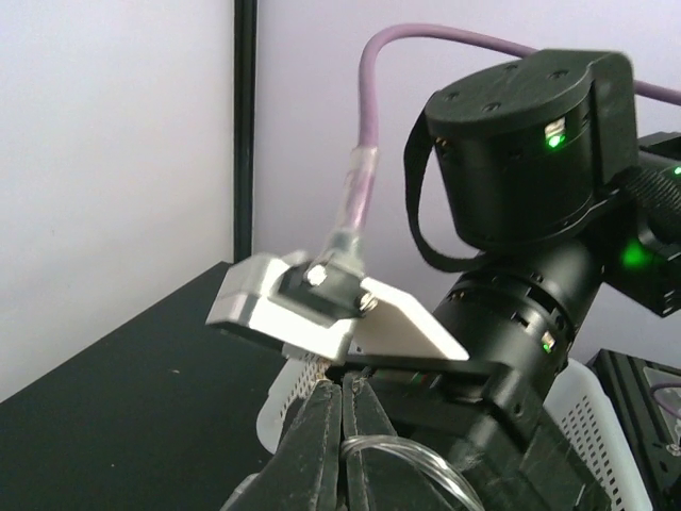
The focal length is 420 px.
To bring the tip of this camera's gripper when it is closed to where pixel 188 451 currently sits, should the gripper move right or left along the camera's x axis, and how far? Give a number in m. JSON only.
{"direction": "left", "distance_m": 0.173}

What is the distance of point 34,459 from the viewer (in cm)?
43.8

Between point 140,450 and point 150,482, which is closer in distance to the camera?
point 150,482

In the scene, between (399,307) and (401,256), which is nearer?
(399,307)

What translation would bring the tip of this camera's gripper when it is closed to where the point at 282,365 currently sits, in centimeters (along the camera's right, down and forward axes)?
(-8.7, 12.5, 51.6)

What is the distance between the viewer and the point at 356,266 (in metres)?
0.13

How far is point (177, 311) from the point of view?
0.70 m

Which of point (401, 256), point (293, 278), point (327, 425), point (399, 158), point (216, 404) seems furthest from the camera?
point (401, 256)

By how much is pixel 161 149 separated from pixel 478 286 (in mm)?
594

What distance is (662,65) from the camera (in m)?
0.57

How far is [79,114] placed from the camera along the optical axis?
49.6cm

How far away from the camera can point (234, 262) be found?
0.92 m

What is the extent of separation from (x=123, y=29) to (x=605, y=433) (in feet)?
2.39

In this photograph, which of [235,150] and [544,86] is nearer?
[544,86]

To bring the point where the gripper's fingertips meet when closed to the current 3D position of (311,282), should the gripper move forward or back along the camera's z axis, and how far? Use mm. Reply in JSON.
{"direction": "forward", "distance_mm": 29}

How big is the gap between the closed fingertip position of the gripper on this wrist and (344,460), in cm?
3.3

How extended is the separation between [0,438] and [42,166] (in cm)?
30.5

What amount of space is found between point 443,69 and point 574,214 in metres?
0.59

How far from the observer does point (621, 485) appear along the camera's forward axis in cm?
37.2

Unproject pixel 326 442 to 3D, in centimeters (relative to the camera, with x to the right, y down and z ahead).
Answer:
(-0.2, 2.9, 6.5)

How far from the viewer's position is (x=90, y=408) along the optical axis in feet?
1.65

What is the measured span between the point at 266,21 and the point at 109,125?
355 millimetres

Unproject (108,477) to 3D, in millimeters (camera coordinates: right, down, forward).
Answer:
(-243, 229, 429)

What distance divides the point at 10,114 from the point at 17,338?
0.26 metres

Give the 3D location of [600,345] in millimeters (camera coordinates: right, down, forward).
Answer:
(462, 157, 737)

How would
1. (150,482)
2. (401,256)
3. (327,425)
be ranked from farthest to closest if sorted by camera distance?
(401,256) > (150,482) > (327,425)

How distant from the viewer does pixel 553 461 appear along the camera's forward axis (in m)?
0.12
